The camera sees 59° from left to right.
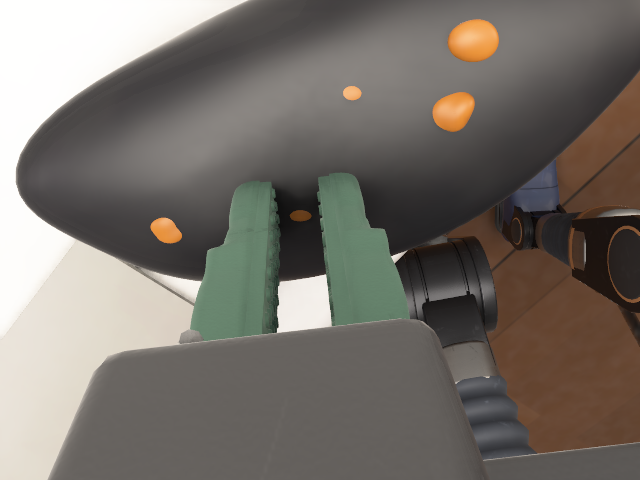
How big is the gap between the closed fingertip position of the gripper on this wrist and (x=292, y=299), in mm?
125

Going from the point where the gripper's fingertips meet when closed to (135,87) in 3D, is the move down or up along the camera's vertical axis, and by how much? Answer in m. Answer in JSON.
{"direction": "up", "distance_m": 0.031}

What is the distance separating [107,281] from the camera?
25.7 centimetres

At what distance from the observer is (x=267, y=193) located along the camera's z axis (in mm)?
155

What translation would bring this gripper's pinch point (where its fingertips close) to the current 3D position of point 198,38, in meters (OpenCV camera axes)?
(-0.027, -0.045, -0.011)

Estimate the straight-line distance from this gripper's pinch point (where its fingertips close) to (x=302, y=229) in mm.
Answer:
8

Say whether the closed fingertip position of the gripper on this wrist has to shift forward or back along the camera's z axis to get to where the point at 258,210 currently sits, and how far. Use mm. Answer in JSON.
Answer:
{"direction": "back", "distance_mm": 22}

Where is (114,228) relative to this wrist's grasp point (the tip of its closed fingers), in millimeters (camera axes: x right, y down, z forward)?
(-57, 8, 5)

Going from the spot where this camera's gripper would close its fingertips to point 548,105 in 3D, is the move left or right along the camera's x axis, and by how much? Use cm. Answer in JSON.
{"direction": "right", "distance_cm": 7.0}

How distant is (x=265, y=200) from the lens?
5.95 inches

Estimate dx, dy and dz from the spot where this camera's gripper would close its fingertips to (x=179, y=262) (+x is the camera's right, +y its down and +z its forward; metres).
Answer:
(-0.038, 0.019, 0.011)

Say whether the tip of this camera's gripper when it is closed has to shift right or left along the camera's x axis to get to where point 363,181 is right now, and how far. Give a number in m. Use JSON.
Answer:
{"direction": "right", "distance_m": 0.019}

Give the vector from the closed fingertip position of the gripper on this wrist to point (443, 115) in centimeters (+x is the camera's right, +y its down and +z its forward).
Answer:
(4.0, -2.3, -1.4)

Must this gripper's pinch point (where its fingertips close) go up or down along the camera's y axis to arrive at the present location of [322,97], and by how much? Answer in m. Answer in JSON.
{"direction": "up", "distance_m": 0.027}

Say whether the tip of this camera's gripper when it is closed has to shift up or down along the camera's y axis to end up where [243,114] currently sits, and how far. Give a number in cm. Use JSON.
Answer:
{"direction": "up", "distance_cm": 2.3}

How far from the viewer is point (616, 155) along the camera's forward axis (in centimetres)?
106.1

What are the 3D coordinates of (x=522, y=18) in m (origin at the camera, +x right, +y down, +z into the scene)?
(0.053, -0.058, 0.148)

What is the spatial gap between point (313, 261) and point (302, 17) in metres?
0.072

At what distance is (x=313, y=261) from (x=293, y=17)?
0.236ft

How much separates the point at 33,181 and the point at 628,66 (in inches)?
6.86
